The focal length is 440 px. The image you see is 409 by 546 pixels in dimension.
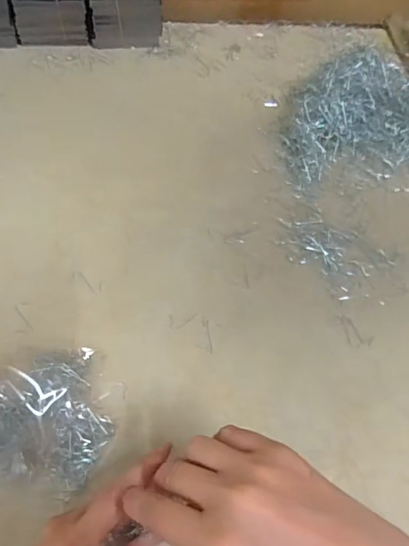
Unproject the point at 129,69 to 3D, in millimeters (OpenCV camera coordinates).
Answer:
(-110, -289, 637)

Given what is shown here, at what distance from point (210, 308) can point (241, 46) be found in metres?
0.48

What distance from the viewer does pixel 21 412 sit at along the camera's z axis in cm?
32.3

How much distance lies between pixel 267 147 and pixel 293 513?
463 mm

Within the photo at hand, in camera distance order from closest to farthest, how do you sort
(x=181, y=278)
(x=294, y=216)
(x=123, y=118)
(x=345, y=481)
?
1. (x=345, y=481)
2. (x=181, y=278)
3. (x=294, y=216)
4. (x=123, y=118)

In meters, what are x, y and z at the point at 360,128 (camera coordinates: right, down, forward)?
(0.188, -0.177, 0.590)

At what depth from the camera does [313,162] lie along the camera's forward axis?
21.96 inches

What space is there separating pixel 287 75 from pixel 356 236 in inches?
11.38

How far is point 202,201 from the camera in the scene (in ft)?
1.67

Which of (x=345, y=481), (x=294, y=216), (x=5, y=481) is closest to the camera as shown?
(x=5, y=481)

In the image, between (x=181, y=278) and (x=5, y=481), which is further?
(x=181, y=278)

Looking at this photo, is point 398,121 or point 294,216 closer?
point 294,216

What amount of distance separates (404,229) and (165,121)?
0.31 metres

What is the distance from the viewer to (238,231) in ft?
1.61

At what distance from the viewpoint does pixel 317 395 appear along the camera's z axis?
15.54 inches

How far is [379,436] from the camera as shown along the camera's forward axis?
0.38 metres

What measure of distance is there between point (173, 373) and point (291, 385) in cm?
10.4

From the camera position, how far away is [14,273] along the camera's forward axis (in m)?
0.42

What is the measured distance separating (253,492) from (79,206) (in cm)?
36.8

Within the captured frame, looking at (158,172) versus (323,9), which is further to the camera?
(323,9)

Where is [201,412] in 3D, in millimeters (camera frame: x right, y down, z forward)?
(-4, 118, 368)

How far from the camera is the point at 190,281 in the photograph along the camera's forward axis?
17.43 inches

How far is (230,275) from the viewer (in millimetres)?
454
